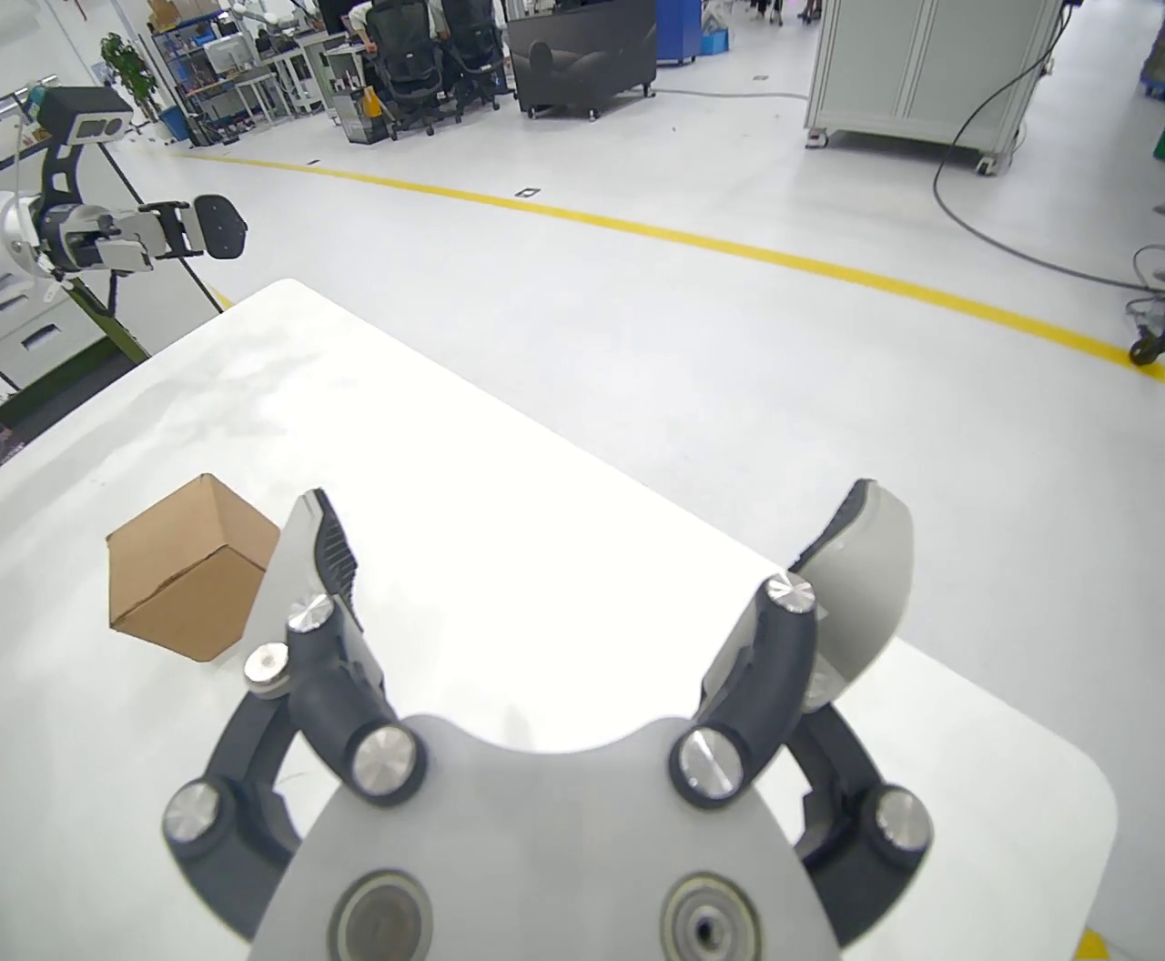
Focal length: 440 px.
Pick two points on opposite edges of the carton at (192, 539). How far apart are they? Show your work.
True span ≈ 11.3 cm
Endpoints: (152, 642), (216, 479)
Span in the image = √((216 - 152)² + (642 - 479)²) = 175 px
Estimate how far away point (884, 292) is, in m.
1.398
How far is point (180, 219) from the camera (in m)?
0.384
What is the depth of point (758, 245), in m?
1.675
